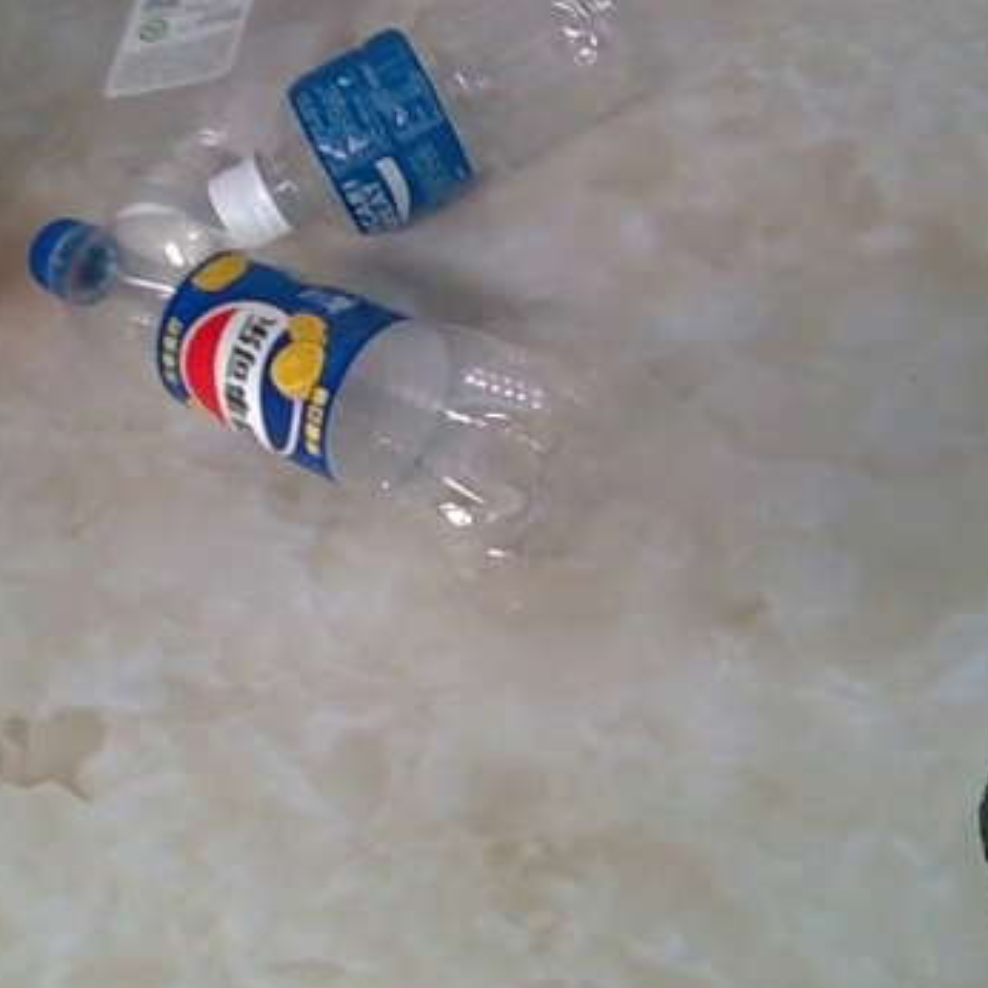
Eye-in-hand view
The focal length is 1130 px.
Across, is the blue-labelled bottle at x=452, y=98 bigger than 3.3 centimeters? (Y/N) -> Y
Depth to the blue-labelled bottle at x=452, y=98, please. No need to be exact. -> about 40 centimeters
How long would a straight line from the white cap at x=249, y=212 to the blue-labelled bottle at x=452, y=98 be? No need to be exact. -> about 8 centimeters
